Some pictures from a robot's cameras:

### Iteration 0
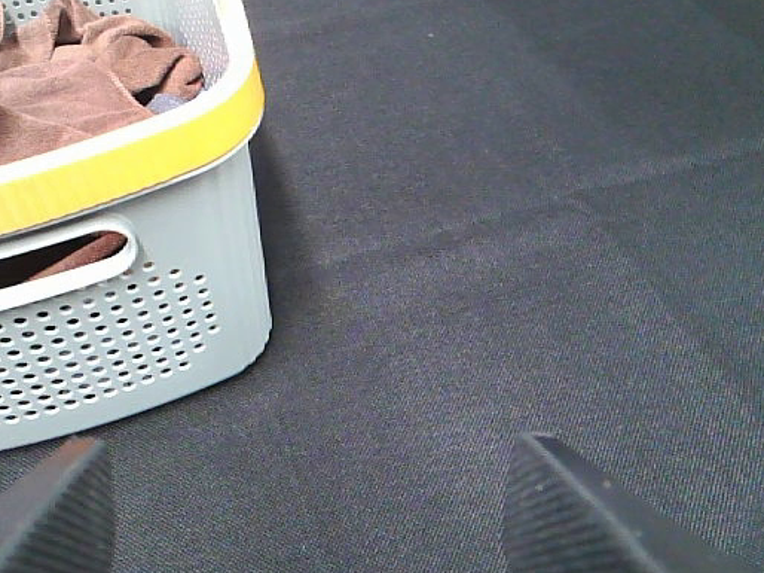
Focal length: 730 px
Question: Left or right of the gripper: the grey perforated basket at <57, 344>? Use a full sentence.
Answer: The grey perforated basket at <57, 344> is positioned to the gripper's left.


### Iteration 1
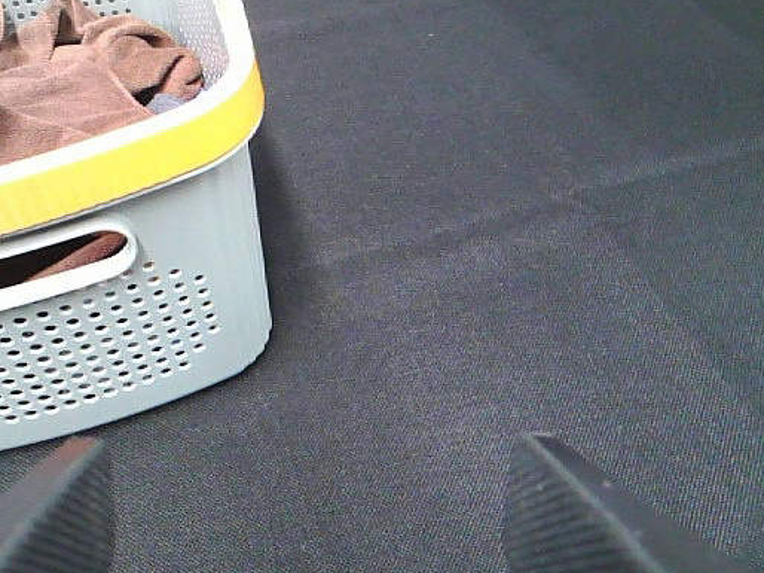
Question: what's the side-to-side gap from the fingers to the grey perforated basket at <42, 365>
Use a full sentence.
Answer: Measured sideways from the fingers, the position of the grey perforated basket at <42, 365> is 12.5 cm to the left.

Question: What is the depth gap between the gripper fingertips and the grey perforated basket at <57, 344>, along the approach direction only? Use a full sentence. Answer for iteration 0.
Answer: Along where the gripper points, the separation between its tips and the grey perforated basket at <57, 344> is 22.0 cm.

